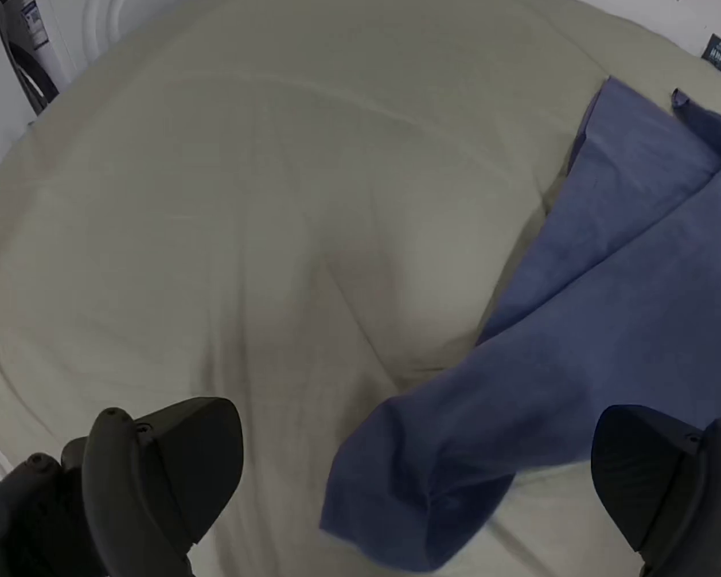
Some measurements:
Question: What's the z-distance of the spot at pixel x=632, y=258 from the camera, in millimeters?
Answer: 150 mm

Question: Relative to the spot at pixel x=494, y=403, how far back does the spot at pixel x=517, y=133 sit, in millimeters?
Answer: 81 mm

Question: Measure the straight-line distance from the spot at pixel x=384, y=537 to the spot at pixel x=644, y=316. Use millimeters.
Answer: 173 mm

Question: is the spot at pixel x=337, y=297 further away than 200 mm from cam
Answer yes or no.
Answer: No

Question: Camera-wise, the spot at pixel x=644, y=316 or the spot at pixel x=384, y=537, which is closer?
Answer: The spot at pixel x=384, y=537

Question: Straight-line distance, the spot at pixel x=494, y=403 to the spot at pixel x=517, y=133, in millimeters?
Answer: 193 mm

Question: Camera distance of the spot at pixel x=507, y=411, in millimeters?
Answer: 120 mm

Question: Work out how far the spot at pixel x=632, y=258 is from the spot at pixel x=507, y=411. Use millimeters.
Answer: 128 mm

